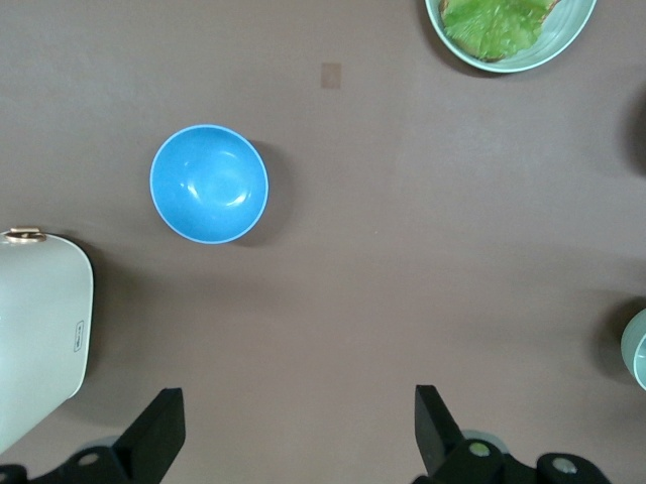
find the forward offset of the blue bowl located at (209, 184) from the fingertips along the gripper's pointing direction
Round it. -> About 33 centimeters.
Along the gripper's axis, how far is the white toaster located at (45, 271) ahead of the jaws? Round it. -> Approx. 27 centimeters.
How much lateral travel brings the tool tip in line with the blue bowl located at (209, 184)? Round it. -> Roughly 14 centimeters left for the blue bowl located at (209, 184).
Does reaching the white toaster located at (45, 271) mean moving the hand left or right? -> Left for the white toaster located at (45, 271).
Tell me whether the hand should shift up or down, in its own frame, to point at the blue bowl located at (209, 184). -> In the gripper frame, the vertical direction toward the blue bowl located at (209, 184) is up.
